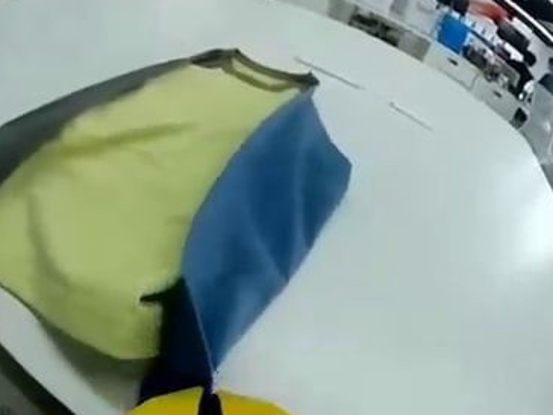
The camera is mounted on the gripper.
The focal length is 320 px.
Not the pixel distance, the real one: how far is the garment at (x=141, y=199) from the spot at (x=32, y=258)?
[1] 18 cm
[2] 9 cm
[2] 9 cm
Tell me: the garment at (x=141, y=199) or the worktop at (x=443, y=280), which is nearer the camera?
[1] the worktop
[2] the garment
[2] the garment
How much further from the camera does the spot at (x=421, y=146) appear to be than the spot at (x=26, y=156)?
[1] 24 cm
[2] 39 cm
[1] 24 cm
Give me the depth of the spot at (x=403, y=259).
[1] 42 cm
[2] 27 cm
[2] 27 cm
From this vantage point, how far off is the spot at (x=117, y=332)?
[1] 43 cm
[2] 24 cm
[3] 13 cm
[3] 13 cm
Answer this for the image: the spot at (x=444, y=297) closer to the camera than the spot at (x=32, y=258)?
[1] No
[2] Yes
[1] No
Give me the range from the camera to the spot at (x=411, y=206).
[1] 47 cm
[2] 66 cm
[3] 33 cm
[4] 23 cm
[3] 33 cm
